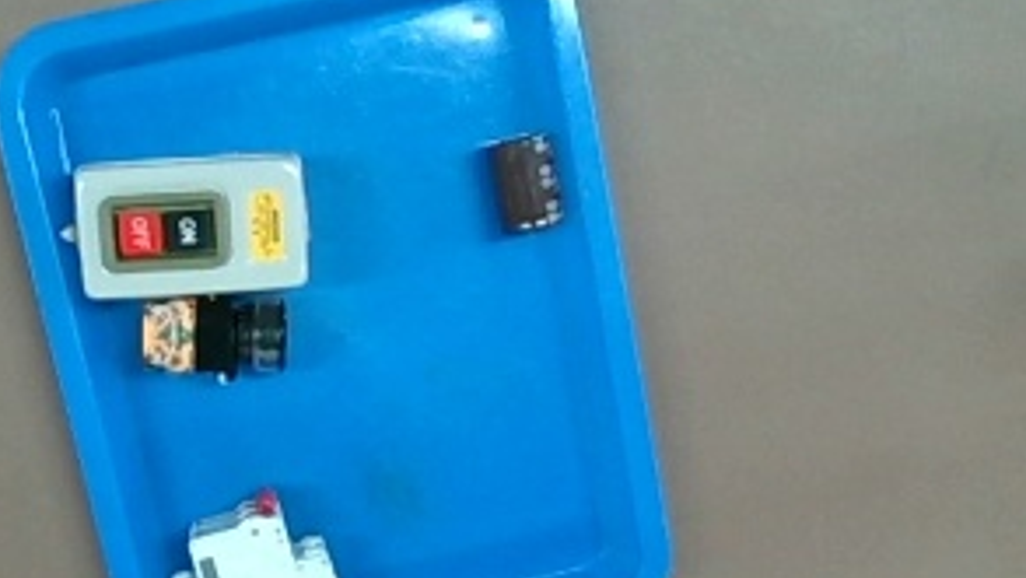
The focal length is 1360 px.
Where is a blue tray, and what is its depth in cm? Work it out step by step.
Location: (456, 429)
Edge pixels: (61, 387), (622, 268)
Size in the image = √((622 − 61)² + (387 − 268)²) = 573 px
True size ≈ 26.4 cm
Distance = focal length × true size / size in the image = 1360 × 26.4 / 573 = 62.7 cm
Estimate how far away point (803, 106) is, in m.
0.652
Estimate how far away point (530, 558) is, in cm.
68.3
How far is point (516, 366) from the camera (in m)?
0.663
